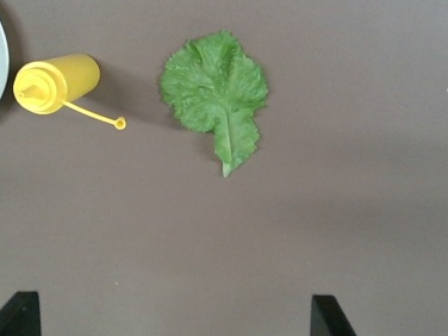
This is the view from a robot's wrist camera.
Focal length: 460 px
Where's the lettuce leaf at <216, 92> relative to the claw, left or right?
My answer: right.
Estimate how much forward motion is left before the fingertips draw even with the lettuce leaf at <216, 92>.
About 14.9 in along the axis.
